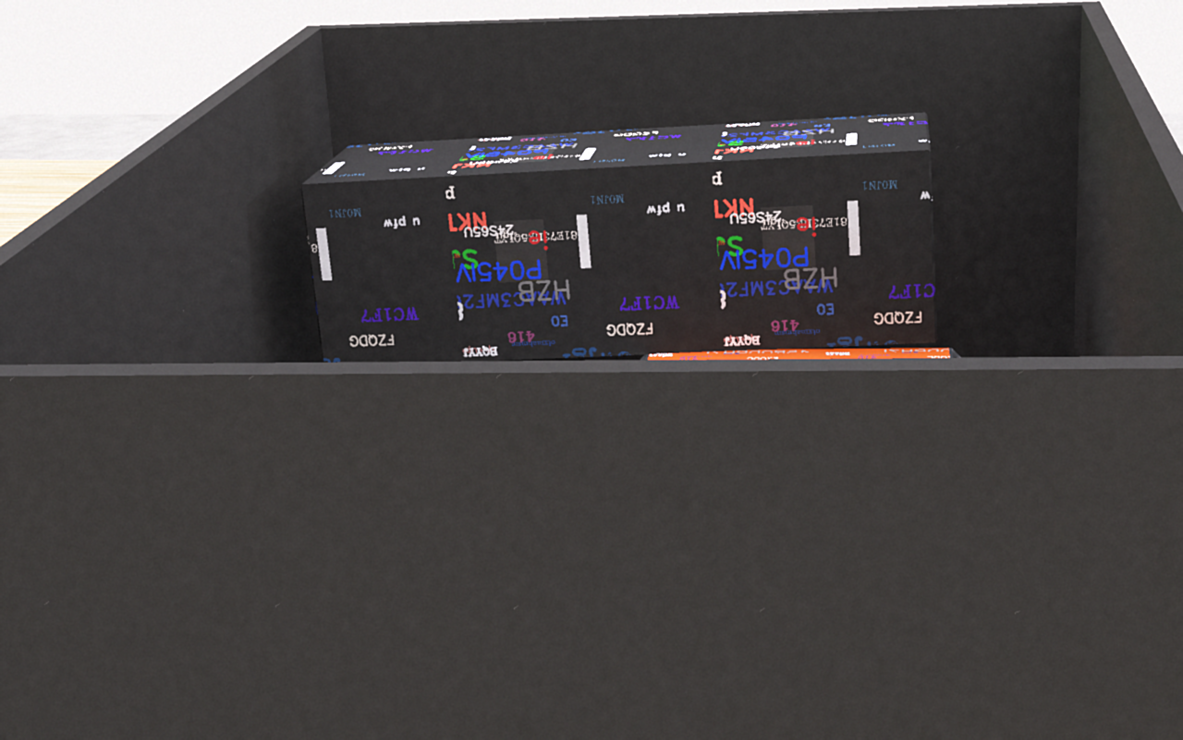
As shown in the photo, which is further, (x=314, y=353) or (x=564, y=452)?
(x=314, y=353)

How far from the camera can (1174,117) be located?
4.875m

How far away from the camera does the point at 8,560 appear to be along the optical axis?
0.452 metres

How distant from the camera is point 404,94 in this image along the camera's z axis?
2.665 ft

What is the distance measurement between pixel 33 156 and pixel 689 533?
4.931 m

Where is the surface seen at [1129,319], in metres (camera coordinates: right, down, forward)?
(0.158, -0.015, 0.619)

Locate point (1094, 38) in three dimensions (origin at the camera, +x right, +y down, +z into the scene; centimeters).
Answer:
(17.2, -11.3, 72.0)

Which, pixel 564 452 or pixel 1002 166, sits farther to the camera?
pixel 1002 166

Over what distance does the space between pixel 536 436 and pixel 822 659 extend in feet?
0.247

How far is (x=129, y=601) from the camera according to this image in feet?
1.480

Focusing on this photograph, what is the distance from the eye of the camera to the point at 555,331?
714mm

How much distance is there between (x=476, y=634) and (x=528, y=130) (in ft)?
1.301

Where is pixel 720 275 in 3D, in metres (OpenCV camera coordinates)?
(0.043, -0.032, 0.700)

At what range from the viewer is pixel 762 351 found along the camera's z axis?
0.710 m

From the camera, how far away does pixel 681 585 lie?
0.432 metres

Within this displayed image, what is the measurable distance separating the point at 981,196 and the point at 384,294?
0.235 m

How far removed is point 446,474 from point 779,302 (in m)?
0.288

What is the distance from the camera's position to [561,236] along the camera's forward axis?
703mm

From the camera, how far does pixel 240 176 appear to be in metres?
0.708

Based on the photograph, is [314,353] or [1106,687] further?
[314,353]
